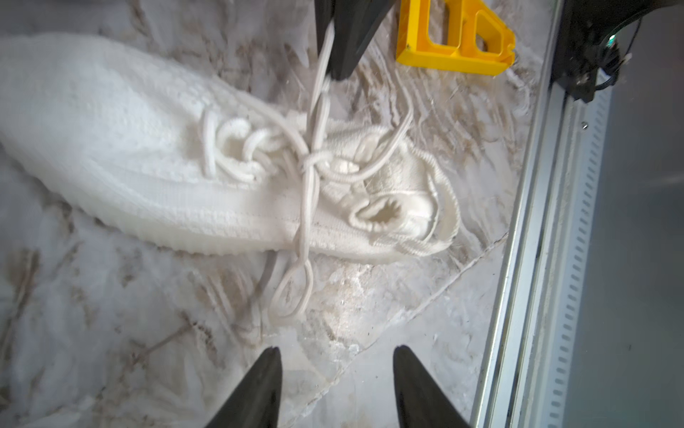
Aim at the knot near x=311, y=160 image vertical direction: up
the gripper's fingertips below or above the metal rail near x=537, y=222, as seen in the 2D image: below
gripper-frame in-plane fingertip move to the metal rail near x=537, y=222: 224 millimeters to the right / 32 millimeters down
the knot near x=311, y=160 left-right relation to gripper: left
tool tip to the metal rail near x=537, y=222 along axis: 177 millimeters
